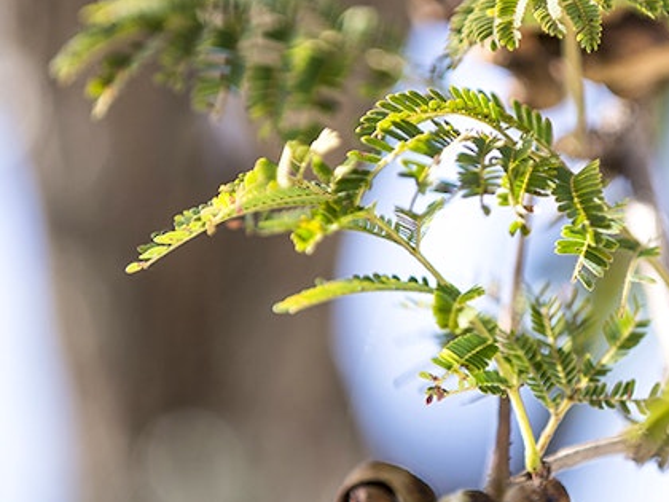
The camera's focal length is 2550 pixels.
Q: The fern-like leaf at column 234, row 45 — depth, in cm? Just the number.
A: 38.0
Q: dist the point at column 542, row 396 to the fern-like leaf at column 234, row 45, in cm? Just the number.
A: 9.8
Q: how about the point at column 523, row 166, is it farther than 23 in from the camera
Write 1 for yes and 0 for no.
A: 0
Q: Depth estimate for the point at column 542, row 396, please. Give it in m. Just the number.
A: 0.309
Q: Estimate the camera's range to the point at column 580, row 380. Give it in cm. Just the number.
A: 30.9
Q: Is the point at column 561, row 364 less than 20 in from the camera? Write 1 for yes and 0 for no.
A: 1
